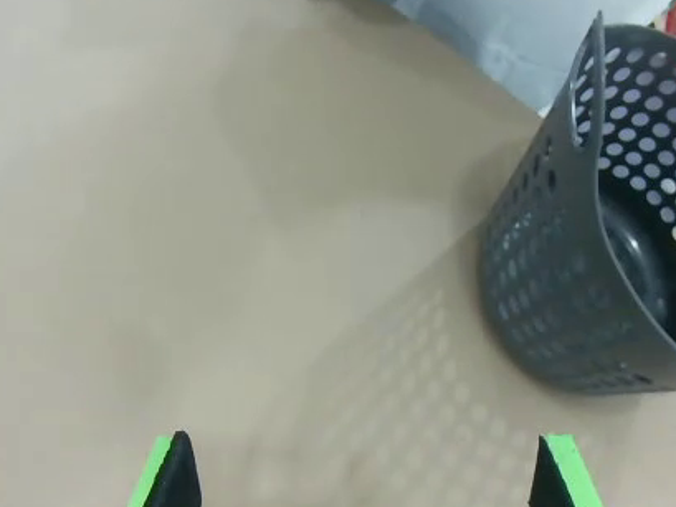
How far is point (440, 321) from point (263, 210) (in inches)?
6.40

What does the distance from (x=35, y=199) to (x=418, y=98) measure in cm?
34.2

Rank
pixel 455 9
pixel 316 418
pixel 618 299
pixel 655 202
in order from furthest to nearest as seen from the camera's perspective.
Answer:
pixel 455 9 > pixel 655 202 > pixel 316 418 > pixel 618 299

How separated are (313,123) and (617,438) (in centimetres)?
37.3

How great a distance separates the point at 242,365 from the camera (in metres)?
0.421

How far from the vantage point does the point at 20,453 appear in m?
0.370

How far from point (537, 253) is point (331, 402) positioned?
0.182 metres

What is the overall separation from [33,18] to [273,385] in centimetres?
41.3

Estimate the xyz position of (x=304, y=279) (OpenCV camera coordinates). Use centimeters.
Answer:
(-2.5, 2.0, 45.2)

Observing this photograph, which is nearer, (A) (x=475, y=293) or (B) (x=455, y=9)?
(A) (x=475, y=293)

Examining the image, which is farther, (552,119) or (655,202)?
(655,202)

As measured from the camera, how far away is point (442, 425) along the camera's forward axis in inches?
16.93

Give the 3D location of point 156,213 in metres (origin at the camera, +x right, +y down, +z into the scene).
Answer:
(-0.141, -0.031, 0.450)

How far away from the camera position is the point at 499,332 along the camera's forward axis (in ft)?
1.465

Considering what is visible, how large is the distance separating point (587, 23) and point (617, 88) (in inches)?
6.53

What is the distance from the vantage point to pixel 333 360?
43.4 centimetres

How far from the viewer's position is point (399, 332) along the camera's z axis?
45.0 centimetres

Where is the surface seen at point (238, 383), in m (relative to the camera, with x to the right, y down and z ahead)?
(-0.071, 0.092, 0.416)

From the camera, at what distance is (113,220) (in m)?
0.442

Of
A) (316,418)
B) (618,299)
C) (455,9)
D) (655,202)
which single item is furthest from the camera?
(455,9)

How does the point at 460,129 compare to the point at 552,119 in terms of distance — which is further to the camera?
the point at 460,129

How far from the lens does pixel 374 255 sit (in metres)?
0.469

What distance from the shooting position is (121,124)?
473 millimetres
